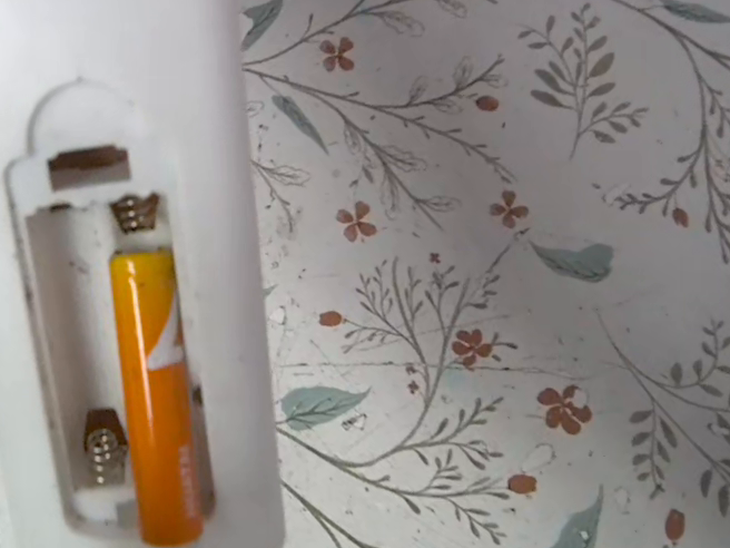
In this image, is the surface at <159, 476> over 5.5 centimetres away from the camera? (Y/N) Y
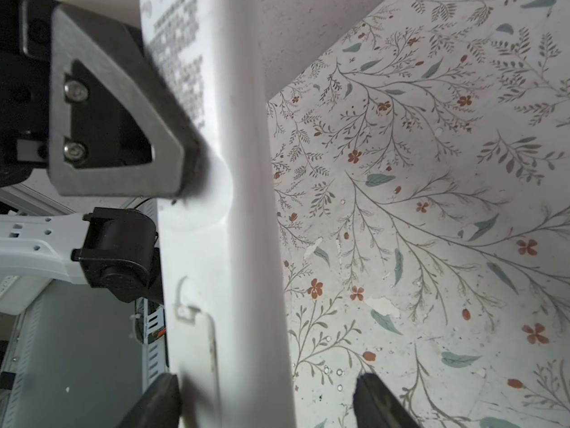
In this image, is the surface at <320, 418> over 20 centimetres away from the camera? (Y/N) Y
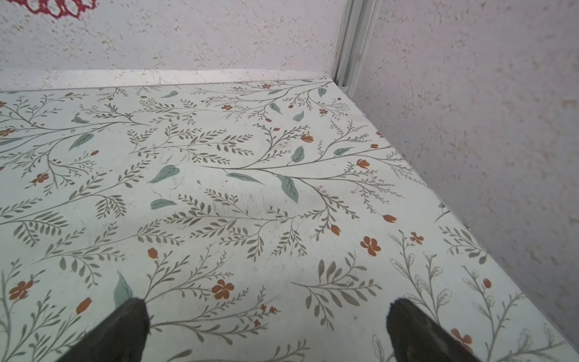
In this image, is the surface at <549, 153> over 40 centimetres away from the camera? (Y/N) N
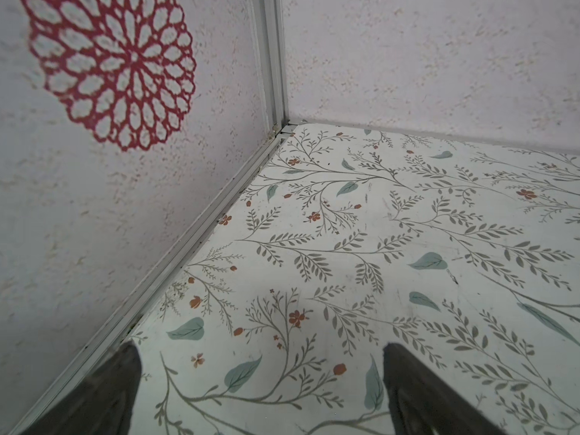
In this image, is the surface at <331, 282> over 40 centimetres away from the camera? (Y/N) N
